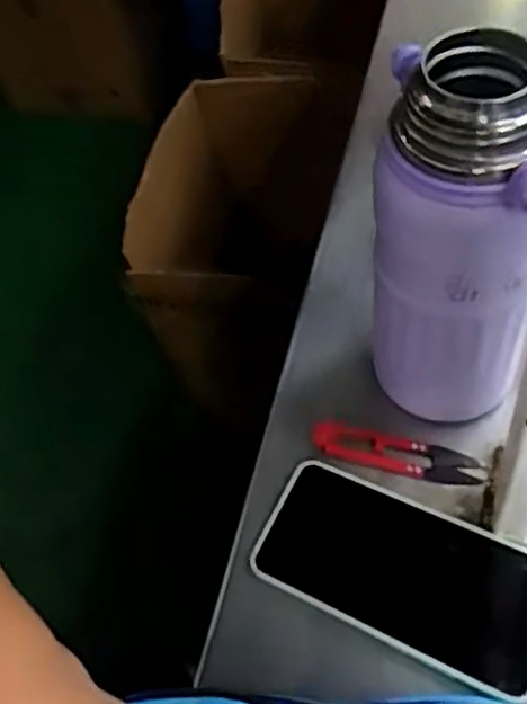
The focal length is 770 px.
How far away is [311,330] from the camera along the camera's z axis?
57.4cm

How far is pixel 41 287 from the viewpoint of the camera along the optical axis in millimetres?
1462

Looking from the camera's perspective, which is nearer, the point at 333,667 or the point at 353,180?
the point at 333,667

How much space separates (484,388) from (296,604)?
16.1 cm

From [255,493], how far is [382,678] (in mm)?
124

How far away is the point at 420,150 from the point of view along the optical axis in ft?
1.085

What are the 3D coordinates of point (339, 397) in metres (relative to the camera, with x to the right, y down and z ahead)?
(0.050, 0.030, 0.509)

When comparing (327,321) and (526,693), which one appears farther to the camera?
(327,321)

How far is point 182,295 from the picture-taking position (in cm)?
91.8

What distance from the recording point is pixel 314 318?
575mm

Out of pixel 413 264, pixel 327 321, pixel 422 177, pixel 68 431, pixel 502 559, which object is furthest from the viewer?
pixel 68 431

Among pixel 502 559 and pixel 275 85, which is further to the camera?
pixel 275 85

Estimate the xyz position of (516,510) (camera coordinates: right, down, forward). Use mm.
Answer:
(125, 78, 383)

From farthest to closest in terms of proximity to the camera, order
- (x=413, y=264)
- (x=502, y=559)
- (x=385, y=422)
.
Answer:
(x=385, y=422), (x=502, y=559), (x=413, y=264)

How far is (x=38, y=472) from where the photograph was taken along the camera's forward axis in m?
1.517

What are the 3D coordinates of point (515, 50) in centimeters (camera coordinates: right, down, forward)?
(11.1, -13.3, 33.3)

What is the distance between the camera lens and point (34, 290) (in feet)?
4.803

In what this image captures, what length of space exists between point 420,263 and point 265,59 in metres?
0.848

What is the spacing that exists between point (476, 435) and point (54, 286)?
111.3 cm

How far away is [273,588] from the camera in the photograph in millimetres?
441

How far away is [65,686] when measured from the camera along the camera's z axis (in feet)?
0.951

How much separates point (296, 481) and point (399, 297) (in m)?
0.137

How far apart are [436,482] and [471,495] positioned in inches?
0.83
